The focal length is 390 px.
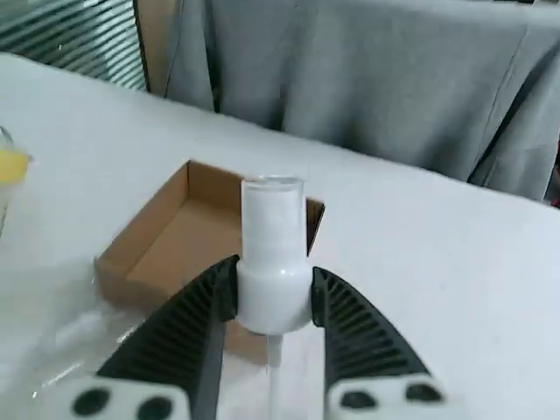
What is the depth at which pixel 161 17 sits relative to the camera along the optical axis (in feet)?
3.62

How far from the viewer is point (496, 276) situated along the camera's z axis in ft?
1.46

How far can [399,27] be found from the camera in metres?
0.45

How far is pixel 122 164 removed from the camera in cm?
47.7

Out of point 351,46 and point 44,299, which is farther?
point 351,46

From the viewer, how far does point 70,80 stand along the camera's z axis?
1.898 feet

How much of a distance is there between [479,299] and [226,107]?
429 mm

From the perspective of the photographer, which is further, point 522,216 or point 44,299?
point 522,216

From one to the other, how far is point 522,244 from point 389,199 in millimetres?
167

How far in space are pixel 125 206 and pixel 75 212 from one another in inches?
1.93

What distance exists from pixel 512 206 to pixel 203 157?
1.353 ft

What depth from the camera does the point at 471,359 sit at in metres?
0.38

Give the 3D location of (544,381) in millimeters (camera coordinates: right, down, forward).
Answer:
(239, 161, 369)

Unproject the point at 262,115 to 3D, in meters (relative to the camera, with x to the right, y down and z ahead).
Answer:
(-0.040, -0.142, 0.589)

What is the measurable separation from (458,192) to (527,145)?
134 mm

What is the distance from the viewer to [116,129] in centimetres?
51.8

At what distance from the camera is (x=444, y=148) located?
1.874 ft

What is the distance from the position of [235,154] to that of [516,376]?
395mm

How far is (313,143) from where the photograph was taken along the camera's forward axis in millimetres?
559

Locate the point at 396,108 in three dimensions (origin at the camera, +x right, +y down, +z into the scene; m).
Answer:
(0.141, -0.132, 0.517)
